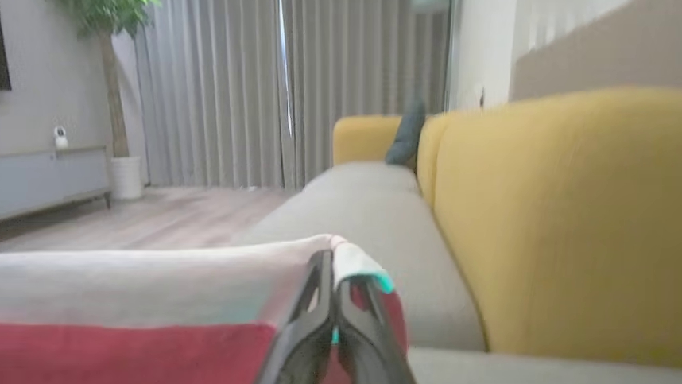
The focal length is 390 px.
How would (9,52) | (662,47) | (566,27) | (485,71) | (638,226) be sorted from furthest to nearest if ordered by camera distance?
(9,52) > (485,71) > (566,27) > (662,47) > (638,226)

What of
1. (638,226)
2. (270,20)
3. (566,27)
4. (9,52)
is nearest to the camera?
(638,226)

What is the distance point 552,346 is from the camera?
0.534 meters

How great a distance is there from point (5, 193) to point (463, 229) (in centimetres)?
255.7

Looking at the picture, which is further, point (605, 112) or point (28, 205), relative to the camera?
point (28, 205)

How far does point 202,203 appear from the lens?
3288 mm

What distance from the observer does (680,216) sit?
0.478 metres

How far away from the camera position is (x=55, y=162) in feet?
8.339

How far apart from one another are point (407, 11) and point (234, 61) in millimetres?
1684

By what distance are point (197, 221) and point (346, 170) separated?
1101 millimetres

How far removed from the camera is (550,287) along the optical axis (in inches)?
20.74

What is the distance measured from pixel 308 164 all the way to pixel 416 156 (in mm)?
1705

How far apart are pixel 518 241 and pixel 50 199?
291.2 centimetres

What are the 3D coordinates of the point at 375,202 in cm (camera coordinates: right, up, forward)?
(11.8, -3.7, 136.0)

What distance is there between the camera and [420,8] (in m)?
3.183

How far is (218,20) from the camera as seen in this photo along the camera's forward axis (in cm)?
387.5

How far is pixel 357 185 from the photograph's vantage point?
1.739 meters

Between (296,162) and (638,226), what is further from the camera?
(296,162)

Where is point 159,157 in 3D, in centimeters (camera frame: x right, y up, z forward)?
(-193.1, 36.9, 416.5)

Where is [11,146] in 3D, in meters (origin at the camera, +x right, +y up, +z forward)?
(-2.236, 0.312, 2.594)

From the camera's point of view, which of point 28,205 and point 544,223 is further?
point 28,205

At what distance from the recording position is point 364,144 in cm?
295.2

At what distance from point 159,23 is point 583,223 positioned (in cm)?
438.2
